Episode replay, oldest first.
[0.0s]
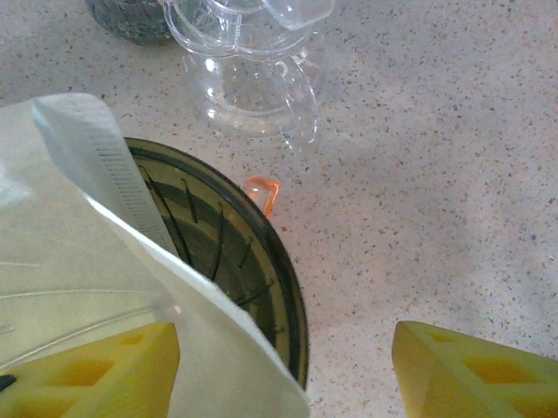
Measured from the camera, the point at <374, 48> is 26.9 cm away.
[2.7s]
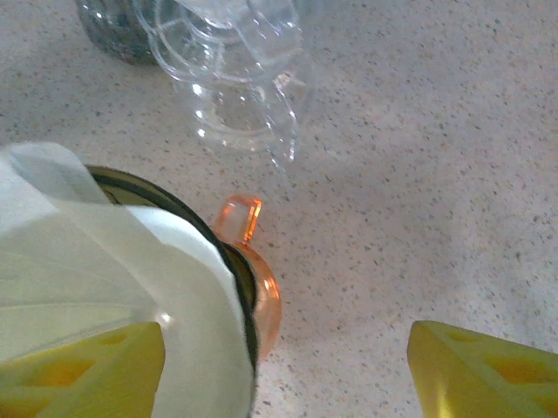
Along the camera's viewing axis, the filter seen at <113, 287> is 13.0 cm out.
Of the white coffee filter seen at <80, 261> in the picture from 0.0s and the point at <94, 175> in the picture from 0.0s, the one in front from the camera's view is the point at <94, 175> in the picture from 0.0s.
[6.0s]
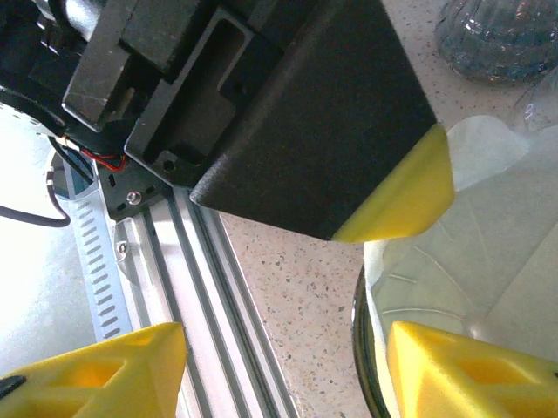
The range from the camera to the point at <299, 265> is 28.0 cm.
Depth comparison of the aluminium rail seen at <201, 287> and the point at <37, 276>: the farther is the point at <37, 276>.
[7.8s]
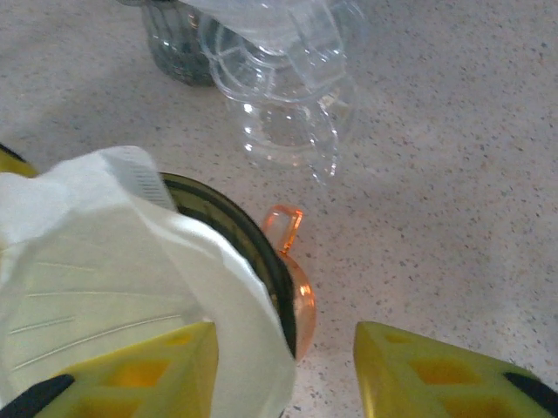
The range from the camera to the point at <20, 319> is 11.8 cm.
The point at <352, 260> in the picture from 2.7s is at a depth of 25.1 cm.
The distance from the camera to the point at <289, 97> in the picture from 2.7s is 27.4 cm.
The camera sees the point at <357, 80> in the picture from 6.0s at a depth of 6.7 cm.
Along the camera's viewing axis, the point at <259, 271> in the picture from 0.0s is 9.3 cm out.
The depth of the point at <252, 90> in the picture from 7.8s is 19.4 cm.
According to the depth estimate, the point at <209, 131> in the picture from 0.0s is 26.1 cm from the camera.
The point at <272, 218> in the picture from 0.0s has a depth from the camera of 25.1 cm.
